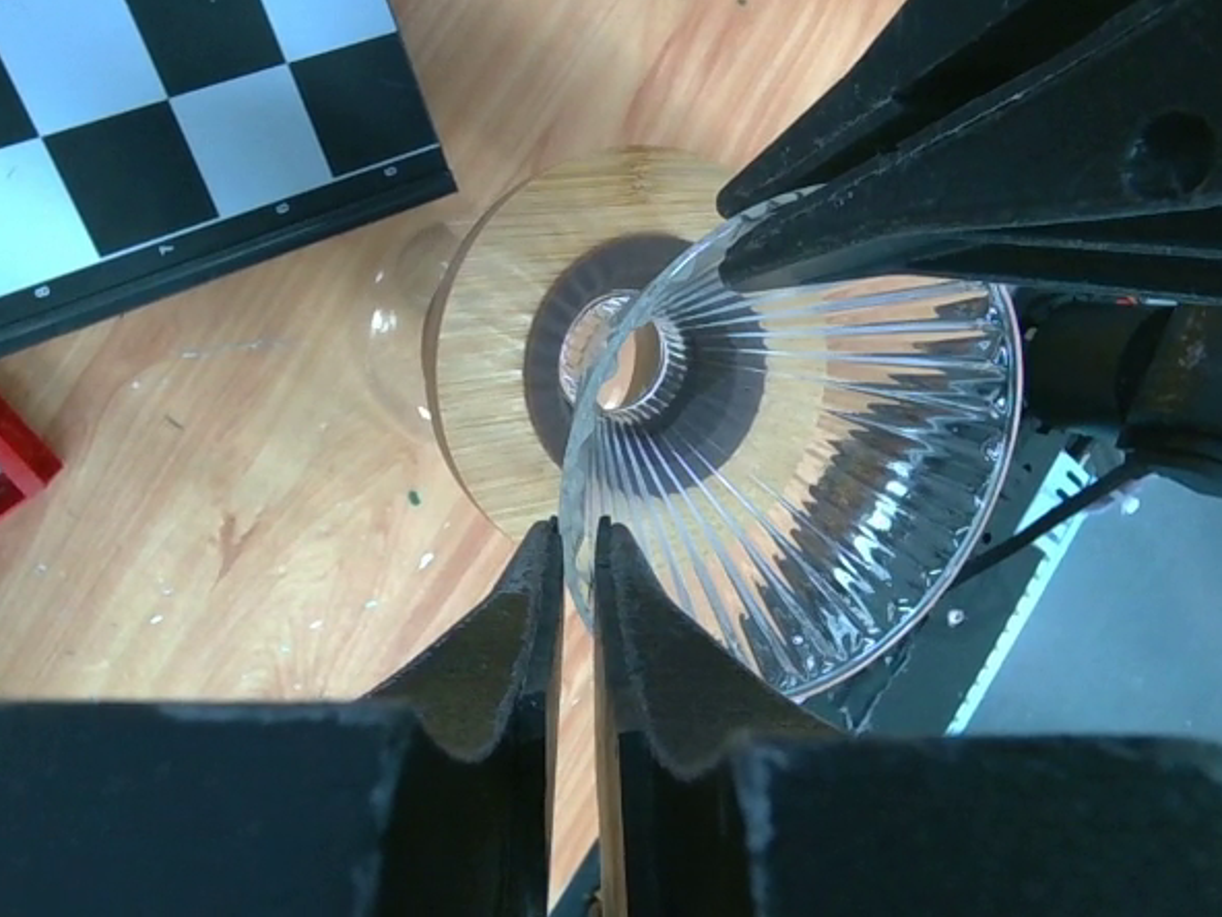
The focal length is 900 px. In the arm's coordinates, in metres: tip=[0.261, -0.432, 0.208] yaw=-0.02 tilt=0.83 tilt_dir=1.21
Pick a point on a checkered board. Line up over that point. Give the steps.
Checkered board: at (106, 110)
Where the gripper would land: (505, 489)
Offset right in the picture ≈ -0.088 m
Offset up in the picture ≈ 0.093 m
Picture right, in the arm's axes = (cos(yaw), sin(yaw)) = (cos(-0.02), sin(-0.02)) = (1.000, -0.020)
Picture up, in the arm's axes = (-sin(yaw), cos(yaw)) = (0.020, 1.000)
Move = offset right × picture right + offset up × picture up = -0.088 × (1.000, -0.020) + 0.093 × (0.020, 1.000) = (-0.086, 0.095) m
Target = tip + move = (0.261, -0.432) + (-0.086, 0.095) = (0.175, -0.337) m
Length of the move = √((-0.086)² + 0.095²) = 0.128 m
Lined up before moving (within 0.02 m)? 0.128 ≥ 0.02, so no
